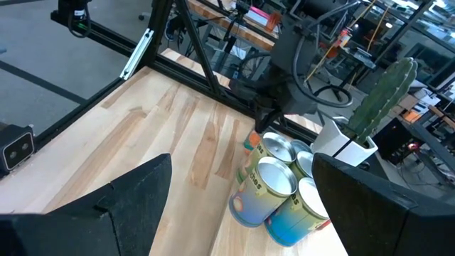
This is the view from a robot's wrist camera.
Q1. Gripper-to-cans at x=276, y=185 alignment offset, please.
(a) 2.4 inches left / 5.4 inches down
(b) 2.4 inches right / 5.4 inches down
(c) 2.4 inches right / 5.4 inches up
(d) 2.4 inches left / 5.4 inches up
A1. (b) 2.4 inches right / 5.4 inches down

Q2. Would the gripper still be short of the cans at x=276, y=185 after advancing 10 inches in the direction it points?
(a) Yes
(b) No
A2. (b) No

